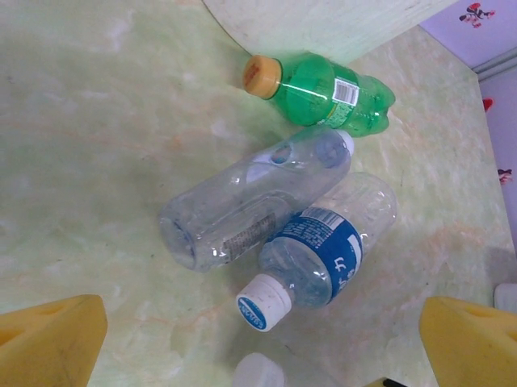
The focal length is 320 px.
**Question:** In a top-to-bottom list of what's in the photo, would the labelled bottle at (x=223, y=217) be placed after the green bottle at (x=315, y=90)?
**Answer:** Yes.

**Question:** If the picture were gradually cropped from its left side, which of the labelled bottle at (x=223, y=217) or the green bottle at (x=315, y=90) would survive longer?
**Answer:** The green bottle.

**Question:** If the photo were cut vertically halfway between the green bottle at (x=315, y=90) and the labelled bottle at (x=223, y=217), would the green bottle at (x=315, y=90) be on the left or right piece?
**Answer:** Right.

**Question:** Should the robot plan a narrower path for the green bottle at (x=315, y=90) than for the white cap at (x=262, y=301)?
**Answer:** No.

